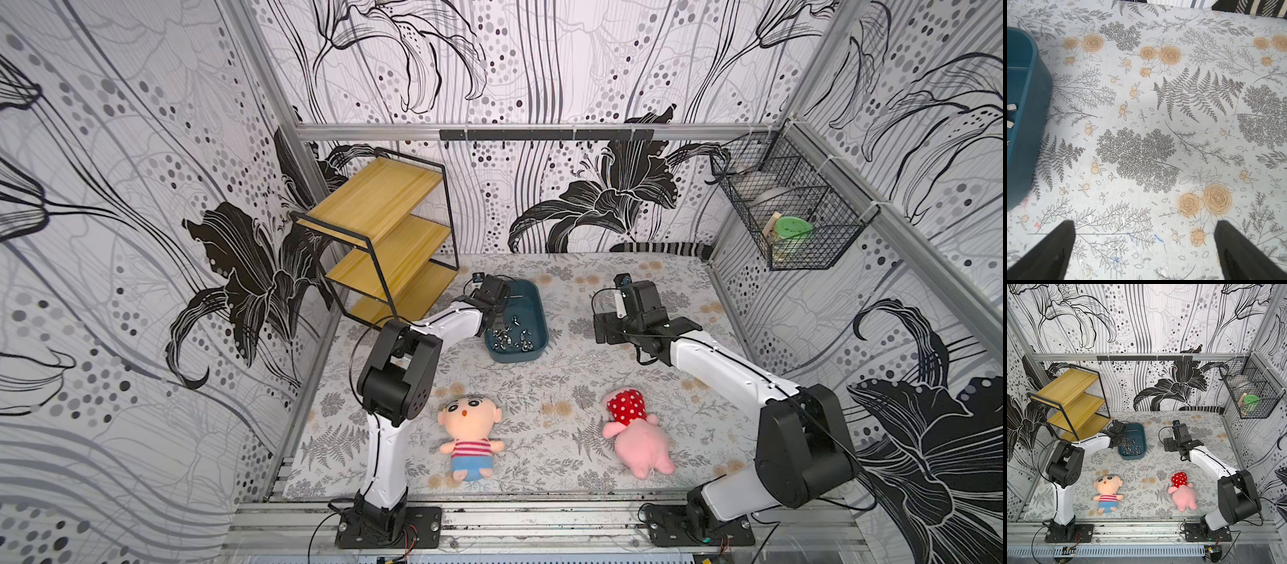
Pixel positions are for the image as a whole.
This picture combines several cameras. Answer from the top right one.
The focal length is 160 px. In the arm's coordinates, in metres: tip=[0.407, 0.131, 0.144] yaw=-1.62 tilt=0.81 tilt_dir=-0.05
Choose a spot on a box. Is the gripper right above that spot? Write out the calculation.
Box: pixel (1029, 136)
Going straight down, the gripper lands at: (1145, 214)
Gap right in the picture ≈ -0.151 m
Gap up in the picture ≈ 0.088 m
Picture right, in the arm's axes = (cos(yaw), sin(yaw)) = (cos(-1.62), sin(-1.62)) = (-0.049, -0.999)
Picture up, in the arm's axes = (-sin(yaw), cos(yaw)) = (0.999, -0.049)
Move = gap right × picture right + gap up × picture up = -0.151 × (-0.049, -0.999) + 0.088 × (0.999, -0.049) = (0.095, 0.147) m
Goal = tip + move = (0.407, 0.131) + (0.095, 0.147) = (0.502, 0.278) m
Length of the move = √(0.095² + 0.147²) = 0.175 m
Lined up (within 0.02 m)? 0.175 ≥ 0.02, so no
